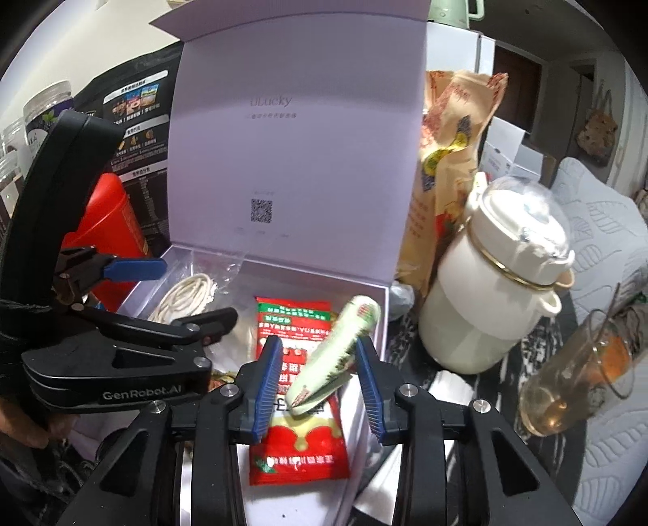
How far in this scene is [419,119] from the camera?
0.14 m

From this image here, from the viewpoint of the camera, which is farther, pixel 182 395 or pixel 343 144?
pixel 343 144

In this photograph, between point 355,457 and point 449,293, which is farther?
point 449,293

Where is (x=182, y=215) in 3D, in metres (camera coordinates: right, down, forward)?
(-0.133, -0.059, 0.212)

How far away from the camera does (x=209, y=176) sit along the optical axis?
0.19 m

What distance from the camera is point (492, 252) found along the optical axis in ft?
0.41

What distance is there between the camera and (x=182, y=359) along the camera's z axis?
0.296ft

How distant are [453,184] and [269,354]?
15.5 centimetres

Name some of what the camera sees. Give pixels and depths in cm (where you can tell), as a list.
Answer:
- pale green snack packet (333,352): 11.7 cm
- orange pouch (450,170): 14.0 cm
- open lilac box (380,291): 19.3 cm
- glass cup (574,376)
- cream lidded jar (498,291): 12.5 cm
- red sachet (300,445): 11.6 cm

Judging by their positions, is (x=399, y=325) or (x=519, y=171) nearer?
(x=399, y=325)

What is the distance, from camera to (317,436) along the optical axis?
0.403 ft

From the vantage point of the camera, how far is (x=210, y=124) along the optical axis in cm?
16.9

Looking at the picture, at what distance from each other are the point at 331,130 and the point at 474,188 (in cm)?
11.0

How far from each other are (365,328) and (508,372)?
19.7cm

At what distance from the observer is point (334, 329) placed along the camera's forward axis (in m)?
0.12

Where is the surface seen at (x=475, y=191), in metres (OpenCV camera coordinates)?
(0.110, -0.060, 0.143)

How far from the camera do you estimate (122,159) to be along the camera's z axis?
0.18 metres

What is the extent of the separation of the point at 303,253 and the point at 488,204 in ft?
0.47
